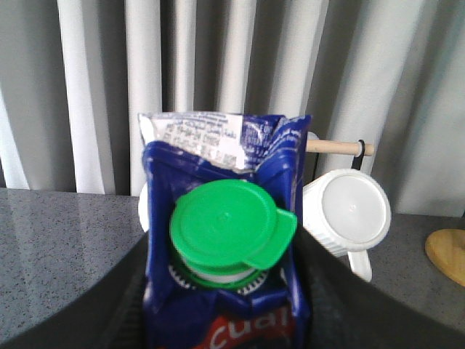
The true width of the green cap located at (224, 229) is 1.3 inches.
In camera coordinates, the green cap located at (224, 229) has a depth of 3.5 inches.
